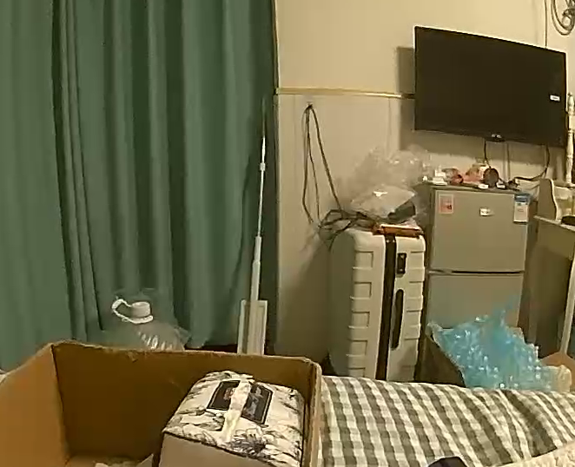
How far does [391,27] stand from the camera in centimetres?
207.9

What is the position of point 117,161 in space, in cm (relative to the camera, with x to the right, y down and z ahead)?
(-69.4, -31.2, 213.8)

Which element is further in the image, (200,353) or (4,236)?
(4,236)

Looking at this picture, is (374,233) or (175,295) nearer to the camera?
(374,233)

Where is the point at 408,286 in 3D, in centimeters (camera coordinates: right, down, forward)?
(42.0, 17.5, 181.4)

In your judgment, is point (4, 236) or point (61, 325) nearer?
point (4, 236)

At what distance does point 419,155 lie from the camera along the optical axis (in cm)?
214.3

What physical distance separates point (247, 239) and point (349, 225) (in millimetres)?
477

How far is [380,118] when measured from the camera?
6.974ft

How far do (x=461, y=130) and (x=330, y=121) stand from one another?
0.541 meters

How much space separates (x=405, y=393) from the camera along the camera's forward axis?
1.733ft

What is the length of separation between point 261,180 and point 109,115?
2.252ft

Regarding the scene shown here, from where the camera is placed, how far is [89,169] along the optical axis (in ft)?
6.977

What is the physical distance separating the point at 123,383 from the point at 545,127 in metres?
2.191

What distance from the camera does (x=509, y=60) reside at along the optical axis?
2.044 metres

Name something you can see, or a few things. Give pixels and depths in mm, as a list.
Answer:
- patterned soft tissue pack (235, 444): 278 mm
- suitcase (374, 310): 1831 mm
- grey checked blanket (461, 423): 481 mm

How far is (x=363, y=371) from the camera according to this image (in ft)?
6.116

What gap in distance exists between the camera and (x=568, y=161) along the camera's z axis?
2.105 meters
